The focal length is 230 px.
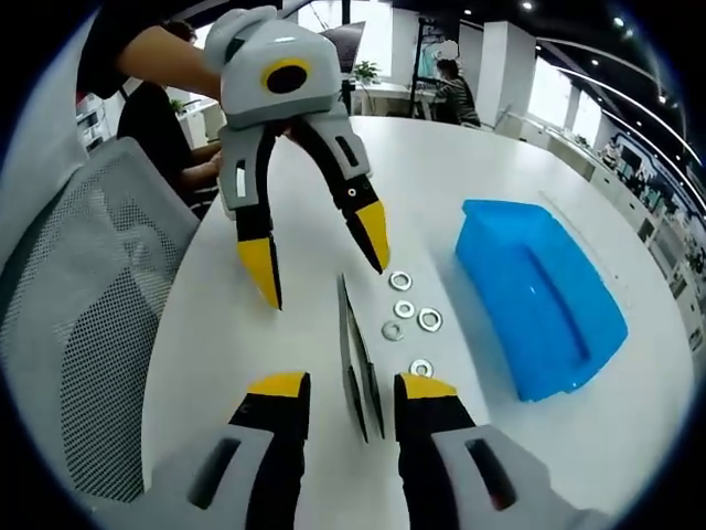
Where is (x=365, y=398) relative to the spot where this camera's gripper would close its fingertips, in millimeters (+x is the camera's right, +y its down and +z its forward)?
(3, 15, -1)

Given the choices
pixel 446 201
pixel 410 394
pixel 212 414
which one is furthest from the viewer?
pixel 446 201

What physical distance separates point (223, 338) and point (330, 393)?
0.087m

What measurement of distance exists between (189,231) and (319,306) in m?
0.199

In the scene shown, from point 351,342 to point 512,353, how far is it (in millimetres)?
116

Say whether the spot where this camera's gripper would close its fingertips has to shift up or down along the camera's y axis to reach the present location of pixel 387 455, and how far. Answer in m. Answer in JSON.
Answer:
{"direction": "down", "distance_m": 0.043}

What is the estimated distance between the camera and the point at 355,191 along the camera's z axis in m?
0.151

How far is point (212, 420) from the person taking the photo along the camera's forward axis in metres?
0.105

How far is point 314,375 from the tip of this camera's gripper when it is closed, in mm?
30

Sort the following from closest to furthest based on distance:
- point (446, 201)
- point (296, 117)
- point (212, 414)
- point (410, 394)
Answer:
point (410, 394)
point (212, 414)
point (296, 117)
point (446, 201)

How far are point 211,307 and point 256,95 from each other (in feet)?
0.517

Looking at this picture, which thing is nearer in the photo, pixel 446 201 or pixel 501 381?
pixel 501 381

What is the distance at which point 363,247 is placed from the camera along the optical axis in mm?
164

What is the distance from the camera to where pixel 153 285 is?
17.8 cm

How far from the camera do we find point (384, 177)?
309 mm

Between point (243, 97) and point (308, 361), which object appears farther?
point (308, 361)

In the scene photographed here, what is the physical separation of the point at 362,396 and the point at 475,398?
75 mm

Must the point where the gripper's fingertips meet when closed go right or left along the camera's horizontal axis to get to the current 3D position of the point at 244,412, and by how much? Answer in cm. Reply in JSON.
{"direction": "left", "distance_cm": 4.6}

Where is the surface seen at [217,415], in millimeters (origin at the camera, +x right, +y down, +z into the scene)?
(-86, 92, 108)

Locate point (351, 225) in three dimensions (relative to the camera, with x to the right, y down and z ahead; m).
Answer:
(-0.002, -0.031, 0.161)

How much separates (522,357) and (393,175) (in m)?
0.283

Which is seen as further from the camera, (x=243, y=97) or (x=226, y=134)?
(x=226, y=134)

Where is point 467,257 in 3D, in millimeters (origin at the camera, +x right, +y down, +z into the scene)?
(98, -10, 186)

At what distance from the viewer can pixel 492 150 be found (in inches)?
18.55

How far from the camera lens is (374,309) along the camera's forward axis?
0.167 meters

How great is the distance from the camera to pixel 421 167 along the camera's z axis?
1.119 ft

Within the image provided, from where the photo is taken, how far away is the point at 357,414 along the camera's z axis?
0.382 feet
